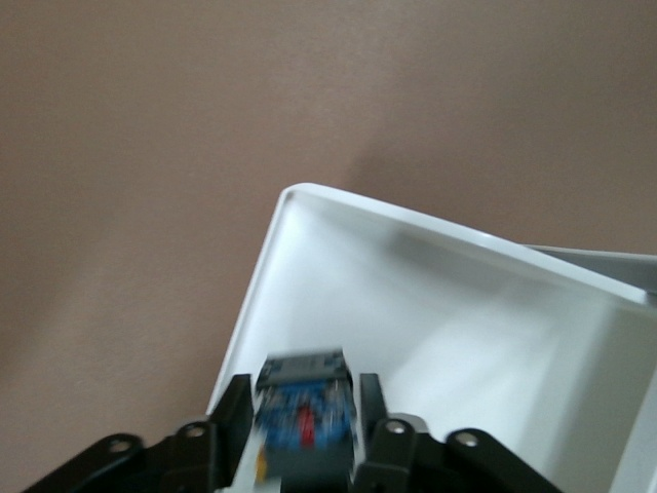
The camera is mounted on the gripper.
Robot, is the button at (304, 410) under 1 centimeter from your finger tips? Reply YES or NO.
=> NO
